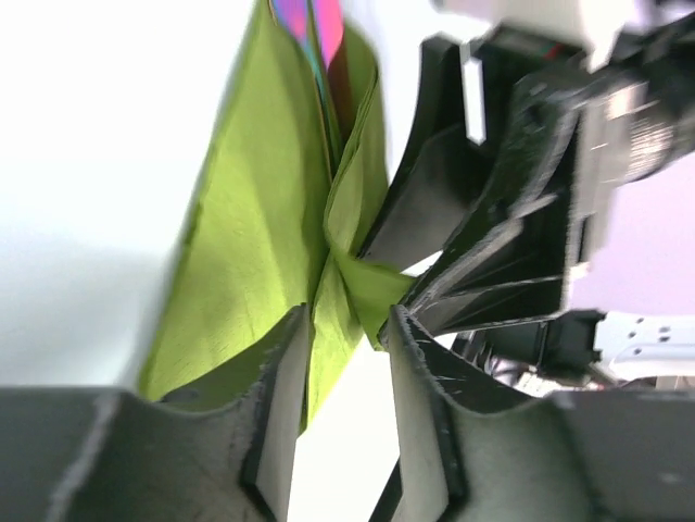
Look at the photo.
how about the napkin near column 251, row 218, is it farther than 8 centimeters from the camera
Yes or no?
Yes.
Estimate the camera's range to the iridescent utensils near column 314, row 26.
Approximately 17.5 centimeters.
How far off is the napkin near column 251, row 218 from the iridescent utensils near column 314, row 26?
Approximately 8.5 centimeters.
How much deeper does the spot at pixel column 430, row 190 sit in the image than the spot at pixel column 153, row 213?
Approximately 7.8 centimeters.
